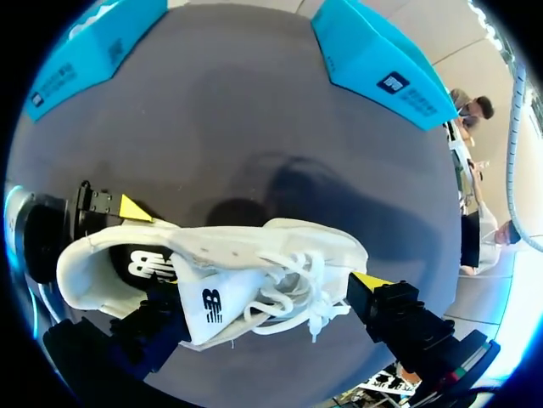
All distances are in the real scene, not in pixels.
Give me the direct distance from point (314, 155) to point (234, 185). No need to be exact. Reply in plain English. Best guess: 11 centimetres.
Find the depth of point (234, 185). No need to be exact. Reply in plain English. Somewhere near 19 centimetres.
which of point (399, 123) and point (342, 145) does the camera see from farther away
Reply in plain English. I'd go with point (399, 123).
Give me the depth of point (237, 59). No need to be exact. Reply in plain English. Roughly 21 centimetres.
Quick check: how far is point (342, 145) from point (139, 213)? No need to be exact. Reply in plain English. Best guess: 27 centimetres.
